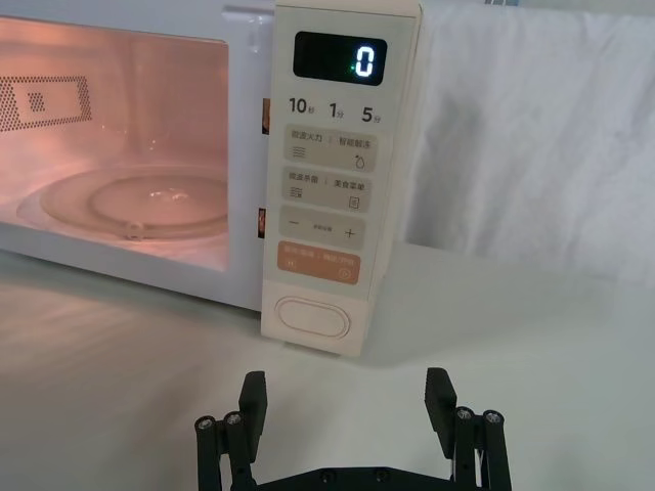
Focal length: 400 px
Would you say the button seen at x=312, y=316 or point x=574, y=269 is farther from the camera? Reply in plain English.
Seen from the camera, of the button seen at x=312, y=316 and point x=574, y=269 the further one is point x=574, y=269.
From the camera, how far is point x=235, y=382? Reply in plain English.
The camera is separated from point x=235, y=382 by 29.4 cm.
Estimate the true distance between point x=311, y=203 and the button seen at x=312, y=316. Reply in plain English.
The distance from point x=311, y=203 to the button seen at x=312, y=316 is 8.9 cm.
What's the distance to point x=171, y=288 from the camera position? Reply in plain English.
Along the camera's viewing axis, point x=171, y=288 is 36.9 cm out.
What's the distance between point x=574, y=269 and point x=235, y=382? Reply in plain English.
The real-world distance between point x=574, y=269 and point x=235, y=382 is approximately 53.9 cm.
